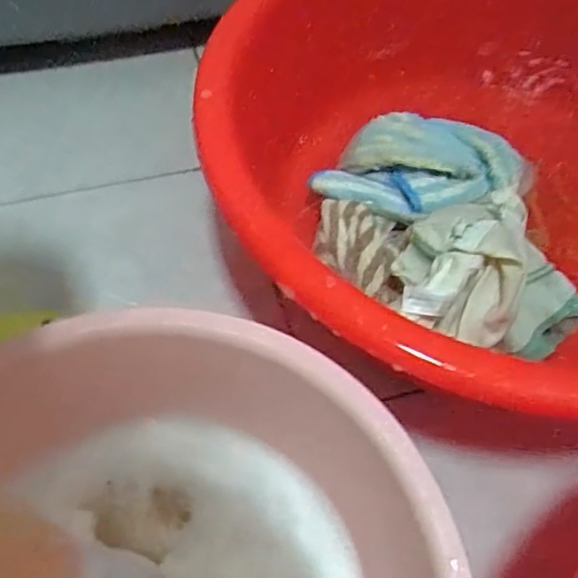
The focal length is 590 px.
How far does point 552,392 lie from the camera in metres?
0.330

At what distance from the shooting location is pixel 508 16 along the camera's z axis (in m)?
0.567

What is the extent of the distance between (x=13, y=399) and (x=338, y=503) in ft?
0.734

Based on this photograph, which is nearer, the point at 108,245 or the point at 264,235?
the point at 264,235

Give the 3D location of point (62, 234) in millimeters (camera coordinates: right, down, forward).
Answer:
(-216, -52, 563)

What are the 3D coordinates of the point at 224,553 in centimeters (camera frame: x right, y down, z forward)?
(-4.4, 18.0, 40.2)

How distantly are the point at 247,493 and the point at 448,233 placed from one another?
0.236 metres

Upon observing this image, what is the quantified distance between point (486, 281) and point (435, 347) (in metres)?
0.097

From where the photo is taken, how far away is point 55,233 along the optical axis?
562mm

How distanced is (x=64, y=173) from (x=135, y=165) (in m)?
0.073

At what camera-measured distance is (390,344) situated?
341 millimetres

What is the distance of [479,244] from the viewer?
40.0 cm

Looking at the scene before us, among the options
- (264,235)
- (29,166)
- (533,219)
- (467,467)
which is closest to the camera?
(264,235)

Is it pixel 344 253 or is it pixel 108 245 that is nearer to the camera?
pixel 344 253

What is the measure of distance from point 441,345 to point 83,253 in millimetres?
361

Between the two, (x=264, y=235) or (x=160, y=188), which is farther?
(x=160, y=188)

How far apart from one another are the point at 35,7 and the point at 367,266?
0.467 metres

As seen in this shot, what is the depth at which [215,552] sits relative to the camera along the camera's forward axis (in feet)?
1.319

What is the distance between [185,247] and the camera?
0.570m

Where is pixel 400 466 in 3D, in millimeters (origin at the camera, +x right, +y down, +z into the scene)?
(63, 100, 335)

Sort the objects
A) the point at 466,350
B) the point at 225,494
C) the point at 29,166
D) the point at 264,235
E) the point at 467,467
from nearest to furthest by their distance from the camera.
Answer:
the point at 466,350 < the point at 264,235 < the point at 225,494 < the point at 467,467 < the point at 29,166

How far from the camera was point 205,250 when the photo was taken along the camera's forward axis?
0.567m

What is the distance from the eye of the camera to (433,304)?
40.5cm
